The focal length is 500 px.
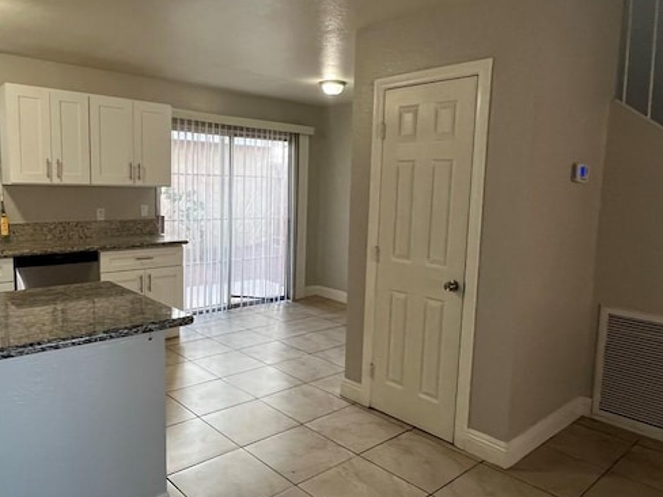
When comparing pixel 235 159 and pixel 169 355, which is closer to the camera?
pixel 169 355

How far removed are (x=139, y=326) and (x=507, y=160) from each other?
193 centimetres

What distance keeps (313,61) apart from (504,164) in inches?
80.3

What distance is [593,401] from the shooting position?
343 centimetres

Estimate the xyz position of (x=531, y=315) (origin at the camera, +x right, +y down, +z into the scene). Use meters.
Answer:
(1.08, 0.36, 2.79)

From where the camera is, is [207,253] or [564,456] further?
[207,253]

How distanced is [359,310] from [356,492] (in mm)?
1186

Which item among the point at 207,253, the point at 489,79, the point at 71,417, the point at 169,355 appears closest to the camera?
the point at 71,417

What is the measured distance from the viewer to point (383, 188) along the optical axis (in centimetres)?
312

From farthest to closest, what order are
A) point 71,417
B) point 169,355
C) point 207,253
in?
point 207,253
point 169,355
point 71,417

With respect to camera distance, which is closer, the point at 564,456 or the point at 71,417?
the point at 71,417

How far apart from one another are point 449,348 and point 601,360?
3.94ft

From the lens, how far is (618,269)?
3262 millimetres

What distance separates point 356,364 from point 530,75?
202 centimetres

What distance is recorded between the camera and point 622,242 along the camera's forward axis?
10.6 feet

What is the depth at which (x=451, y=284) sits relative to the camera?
9.31ft

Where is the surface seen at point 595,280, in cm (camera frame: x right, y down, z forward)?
(169, 20, 335)

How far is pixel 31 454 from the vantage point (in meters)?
1.73

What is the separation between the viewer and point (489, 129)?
2636 millimetres

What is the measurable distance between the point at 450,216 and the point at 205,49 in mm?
2239

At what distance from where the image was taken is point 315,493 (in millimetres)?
2396

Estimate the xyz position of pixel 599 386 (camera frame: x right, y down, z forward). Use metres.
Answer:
(1.74, 0.90, 3.40)

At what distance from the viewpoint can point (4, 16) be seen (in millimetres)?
2941
